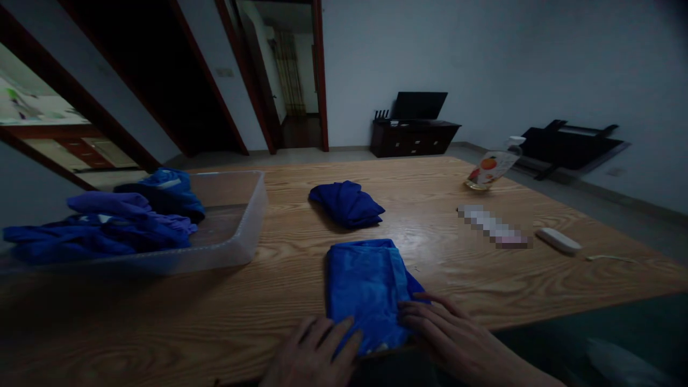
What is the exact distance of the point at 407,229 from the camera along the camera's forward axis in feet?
1.445

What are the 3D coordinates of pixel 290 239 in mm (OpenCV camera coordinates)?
(-123, 156, 407)

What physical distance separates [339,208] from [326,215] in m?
0.056

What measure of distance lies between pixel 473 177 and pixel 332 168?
0.560 metres

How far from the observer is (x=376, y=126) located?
7.614 feet

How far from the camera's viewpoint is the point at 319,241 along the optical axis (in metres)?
0.403

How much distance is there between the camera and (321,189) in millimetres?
506

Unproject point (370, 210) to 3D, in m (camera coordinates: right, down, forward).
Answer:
(0.080, 0.064, 0.434)

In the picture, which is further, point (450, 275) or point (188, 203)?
point (188, 203)

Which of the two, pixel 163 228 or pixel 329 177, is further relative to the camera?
pixel 329 177

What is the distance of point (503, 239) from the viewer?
17.33 inches

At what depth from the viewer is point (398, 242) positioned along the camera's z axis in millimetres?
401

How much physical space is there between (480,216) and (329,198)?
446 mm

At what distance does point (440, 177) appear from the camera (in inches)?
27.16

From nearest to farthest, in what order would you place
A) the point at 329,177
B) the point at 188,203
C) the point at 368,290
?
the point at 368,290 < the point at 188,203 < the point at 329,177

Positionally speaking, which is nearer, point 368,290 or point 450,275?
point 368,290

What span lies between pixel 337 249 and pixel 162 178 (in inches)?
18.29

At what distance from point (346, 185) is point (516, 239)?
47.9cm

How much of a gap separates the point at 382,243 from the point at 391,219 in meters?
0.123

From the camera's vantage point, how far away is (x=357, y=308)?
0.279m

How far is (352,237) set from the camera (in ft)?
1.365

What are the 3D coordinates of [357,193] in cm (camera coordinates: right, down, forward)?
(5.0, 0.4, 49.1)

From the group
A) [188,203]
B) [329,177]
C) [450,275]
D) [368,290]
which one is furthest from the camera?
[329,177]
